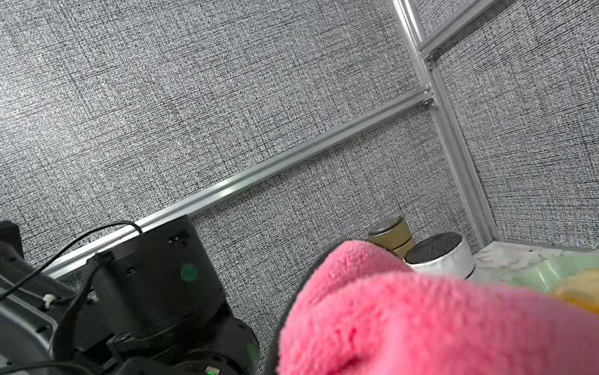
| farther object (the surface at (584, 291) | the surface at (146, 18)) | The surface at (146, 18). |
| direct distance the surface at (474, 218)–the surface at (440, 86) | 32 cm. |
| measured depth of the surface at (393, 111) | 73 cm. |
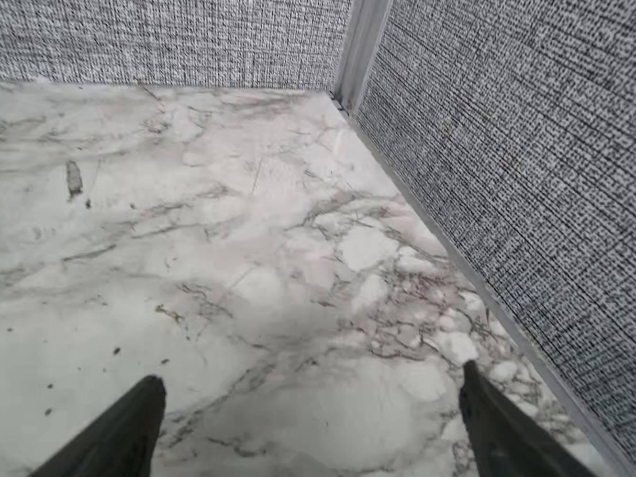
| farther object (the surface at (469, 184) | the surface at (335, 290)) | The surface at (469, 184). |
| direct distance the surface at (456, 153)–the surface at (43, 255) | 38 cm. |
| measured depth of the surface at (155, 24) | 32 cm. |
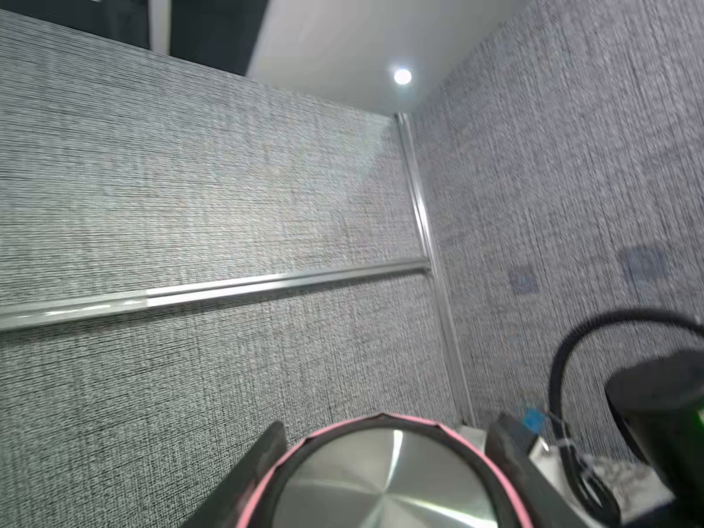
| farther object (the surface at (251, 225) | the surface at (466, 224)) | The surface at (466, 224). |
| direct distance the surface at (74, 313)–the surface at (486, 488) | 60 cm. |
| measured depth of the surface at (588, 147) | 56 cm. |
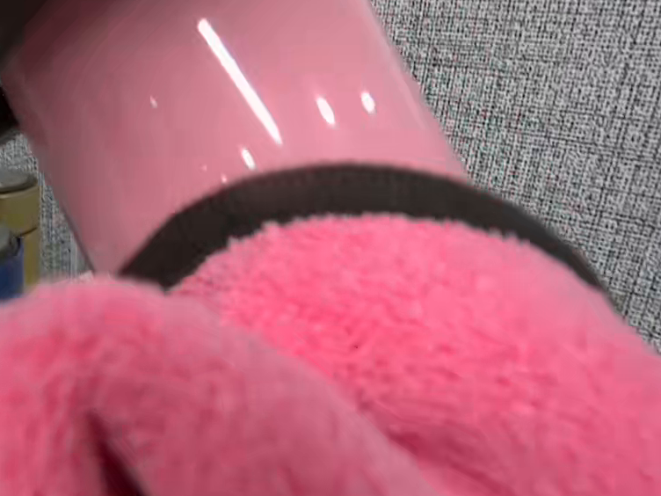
| farther object (the surface at (202, 22) | the surface at (557, 196)) | The surface at (557, 196). |
| direct distance the surface at (557, 196)–the surface at (450, 39) | 16 cm. |
| measured depth of the surface at (349, 314) | 6 cm. |
